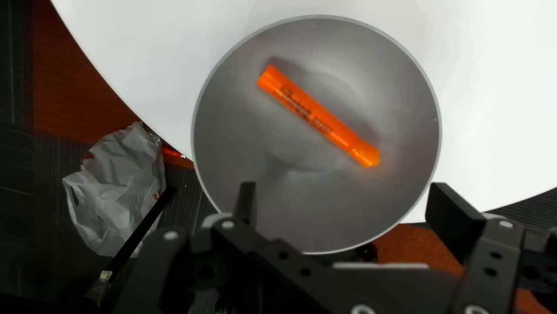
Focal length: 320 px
* **the bowl at (x=231, y=144) vs the crumpled plastic bag at (x=119, y=187) farther:** The crumpled plastic bag
* **the marker at (x=319, y=116) major axis length:** 4.9in
* **the marker at (x=319, y=116) measured width:** 0.7in
* **distance from camera to the marker at (x=319, y=116):** 10.3in
* **depth to the round white table at (x=488, y=96):** 10.8in
